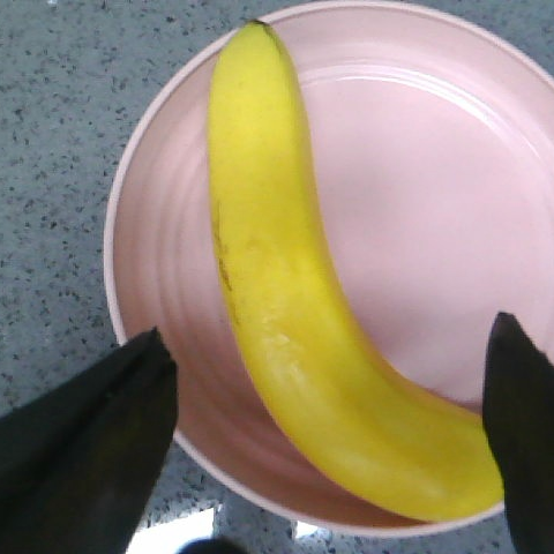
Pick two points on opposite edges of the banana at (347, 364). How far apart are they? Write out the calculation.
Real size ≈ 15.9 cm
Edges: (210, 102), (428, 519)
Size in the image = √((428 − 210)² + (519 − 102)²) = 471 px
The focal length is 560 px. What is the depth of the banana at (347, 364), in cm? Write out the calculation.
Distance from the camera = focal length × real size / size in the image = 560 × 15.9 / 471 = 18.9 cm
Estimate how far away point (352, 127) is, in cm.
23.7
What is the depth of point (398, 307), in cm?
22.9
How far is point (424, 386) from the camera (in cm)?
22.2
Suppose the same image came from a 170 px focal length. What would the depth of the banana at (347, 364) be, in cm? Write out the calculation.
Distance from the camera = focal length × real size / size in the image = 170 × 15.9 / 471 = 5.7 cm
